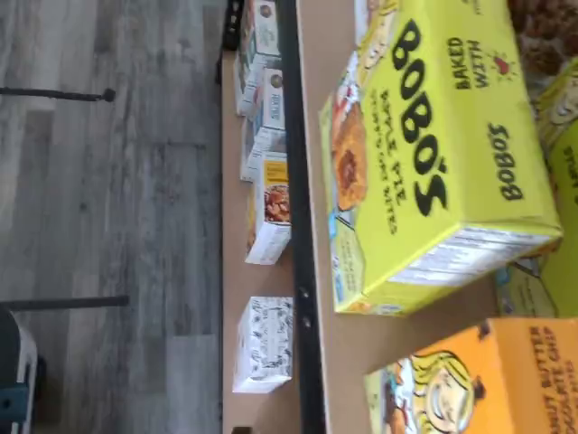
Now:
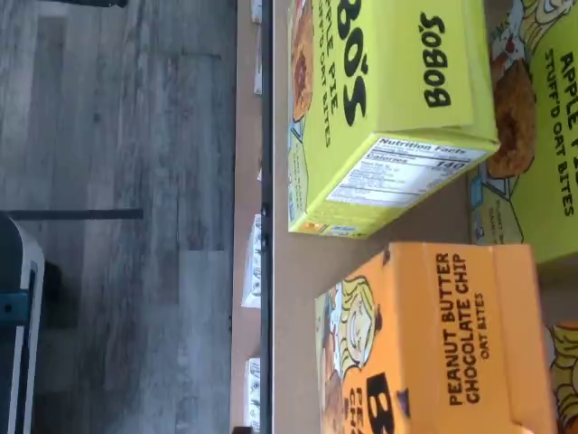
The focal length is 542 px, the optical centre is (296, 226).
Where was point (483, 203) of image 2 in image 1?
[511, 281]
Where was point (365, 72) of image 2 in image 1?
[443, 172]
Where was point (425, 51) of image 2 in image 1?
[496, 154]
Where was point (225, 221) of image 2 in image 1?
[212, 305]
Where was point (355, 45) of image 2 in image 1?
[428, 149]
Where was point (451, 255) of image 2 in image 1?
[541, 328]
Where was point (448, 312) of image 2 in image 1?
[546, 378]
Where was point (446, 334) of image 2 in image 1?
[546, 399]
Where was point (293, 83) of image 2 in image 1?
[337, 177]
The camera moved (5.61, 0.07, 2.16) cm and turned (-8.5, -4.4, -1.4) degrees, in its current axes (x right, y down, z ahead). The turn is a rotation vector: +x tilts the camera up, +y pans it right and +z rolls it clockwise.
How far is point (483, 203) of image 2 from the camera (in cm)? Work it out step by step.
In image 1: (511, 281)
Lens distortion: small
Corrected for the turn = (511, 281) rotated by (8.5, 4.4, 1.4) degrees = (559, 207)
Shift in x = 559 - 483 = 76 px
Pixels from centre = 559 - 296 = 263 px
Depth = (focal length · move right - pixels from centre · move ahead) / shift = (542 · 5.61 - 263 · 2.16) / 76 = (3040.62 - 568.08) / 76 = 2472.54 / 76 = 32.5 cm
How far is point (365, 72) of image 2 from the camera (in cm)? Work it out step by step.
In image 1: (443, 172)
Lens distortion: small
Corrected for the turn = (443, 172) rotated by (8.5, 4.4, 1.4) degrees = (496, 91)
Shift in x = 496 - 365 = 131 px
Pixels from centre = 496 - 296 = 200 px
Depth = (focal length · move right - pixels from centre · move ahead) / shift = (542 · 5.61 - 200 · 2.16) / 131 = (3040.62 - 432) / 131 = 2608.62 / 131 = 19.9 cm
